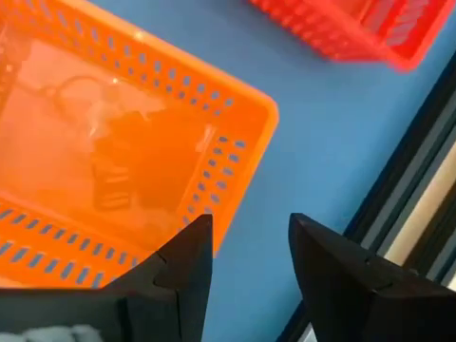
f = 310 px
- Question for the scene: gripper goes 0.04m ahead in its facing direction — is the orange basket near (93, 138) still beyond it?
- Yes.
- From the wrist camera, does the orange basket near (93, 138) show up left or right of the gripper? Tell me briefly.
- Left, no doubt.
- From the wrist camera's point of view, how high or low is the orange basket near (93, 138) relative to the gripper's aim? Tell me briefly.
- That's 0.013m up, gripper frame.
